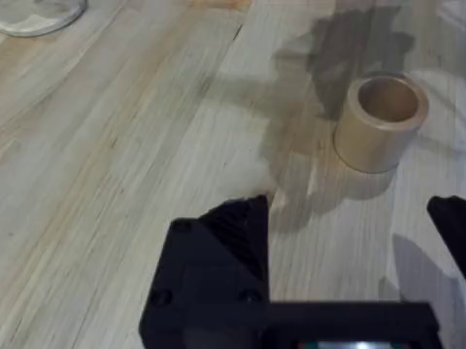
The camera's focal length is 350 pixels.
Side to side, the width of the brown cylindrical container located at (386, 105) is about 53 mm.
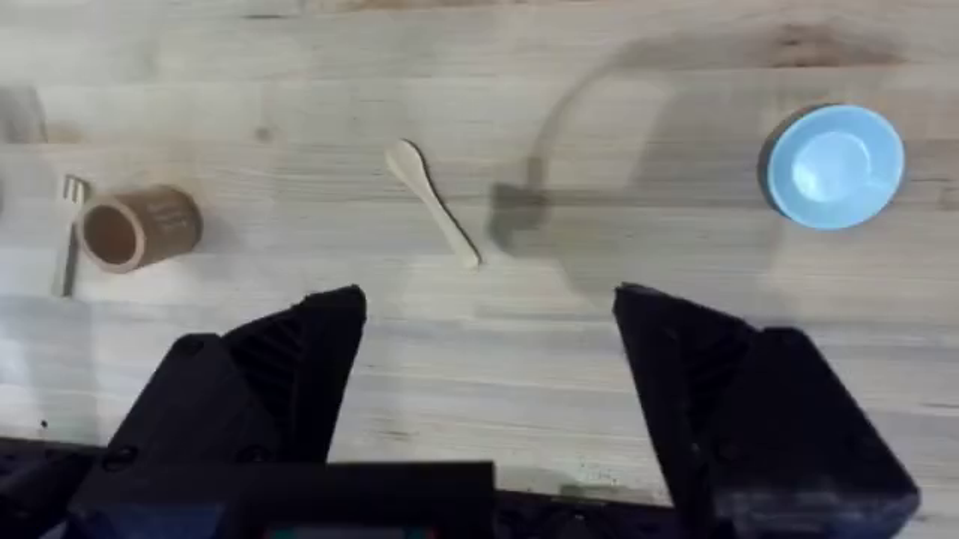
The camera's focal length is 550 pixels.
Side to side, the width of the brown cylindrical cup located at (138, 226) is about 55 mm.
